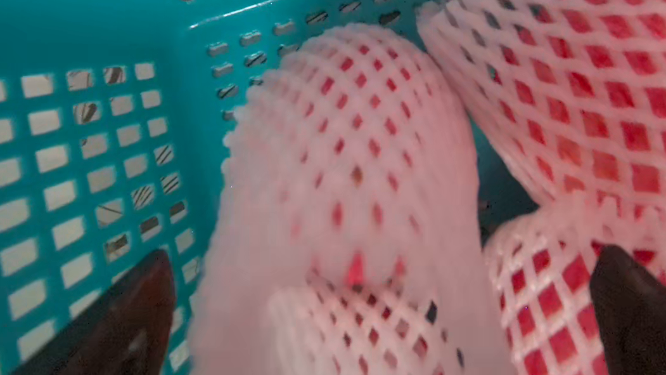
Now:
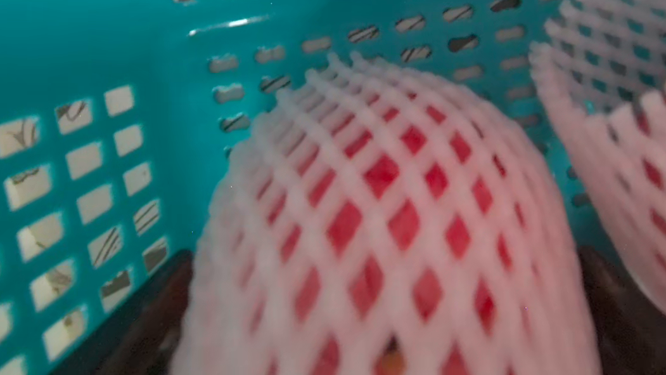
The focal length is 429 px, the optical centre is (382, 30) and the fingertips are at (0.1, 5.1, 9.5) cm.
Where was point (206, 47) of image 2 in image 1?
[203, 37]
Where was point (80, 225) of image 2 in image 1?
[125, 177]
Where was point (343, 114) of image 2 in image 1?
[300, 63]
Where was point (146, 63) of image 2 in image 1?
[162, 49]
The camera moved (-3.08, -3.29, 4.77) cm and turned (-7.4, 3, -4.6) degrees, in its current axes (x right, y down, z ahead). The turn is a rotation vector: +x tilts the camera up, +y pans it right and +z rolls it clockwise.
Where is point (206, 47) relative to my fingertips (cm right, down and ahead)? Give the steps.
Same point in image 1: (203, 37)
Lens distortion: small
Corrected for the turn = (203, 37) rotated by (7.4, -3, 4.6) degrees = (177, -35)
Disparity in y = -35 − 47 = -82 px
Pixels from centre = -35 − 30 = -65 px
Depth = (focal length × move down − pixels from centre × move ahead) / disparity = (429 × (-3.29) − (-65) × 4.77) / (-82) = (-1411.41 − (-310.05)) / (-82) = -1101.36 / (-82) = 13.4 cm
Right of the camera = (x − centre x) × depth / focal length = (206 − 382) × 13.4 / 429 = -5.5 cm
Down from the camera = (y − centre y) × depth / focal length = (47 − 30) × 13.4 / 429 = 0.5 cm
Offset = (right, down, depth) − fingertips = (-5.5, 0.5, 13.4) − (0.1, 5.1, 9.5) = (-5.6, -4.6, 3.9) cm
Between the fingers? no
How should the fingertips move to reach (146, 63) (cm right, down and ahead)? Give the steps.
Same point in image 1: (162, 49)
Lens distortion: small
Corrected for the turn = (162, 49) rotated by (7.4, -3, 4.6) degrees = (133, -26)
Disparity in y = -26 − 63 = -89 px
Pixels from centre = -26 − 30 = -56 px
Depth = (focal length × move down − pixels from centre × move ahead) / disparity = (429 × (-3.29) − (-56) × 4.77) / (-89) = (-1411.41 − (-267.12)) / (-89) = -1144.29 / (-89) = 12.9 cm
Right of the camera = (x − centre x) × depth / focal length = (146 − 382) × 12.9 / 429 = -7.1 cm
Down from the camera = (y − centre y) × depth / focal length = (63 − 30) × 12.9 / 429 = 1.0 cm
Offset = (right, down, depth) − fingertips = (-7.1, 1.0, 12.9) − (0.1, 5.1, 9.5) = (-7.2, -4.1, 3.4) cm
Between the fingers? no
